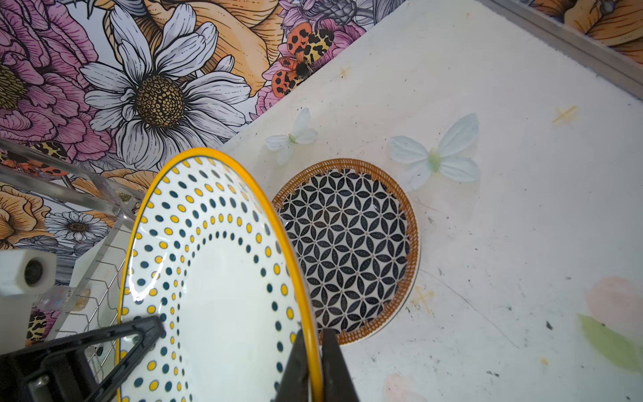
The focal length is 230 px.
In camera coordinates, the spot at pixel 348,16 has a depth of 42.6 cm.
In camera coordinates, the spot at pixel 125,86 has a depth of 39.2 cm.
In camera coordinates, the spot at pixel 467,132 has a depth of 28.3 cm.
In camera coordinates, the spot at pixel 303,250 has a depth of 29.4 cm.
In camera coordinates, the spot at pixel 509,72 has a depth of 28.6 cm.
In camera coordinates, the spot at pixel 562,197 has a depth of 22.0 cm.
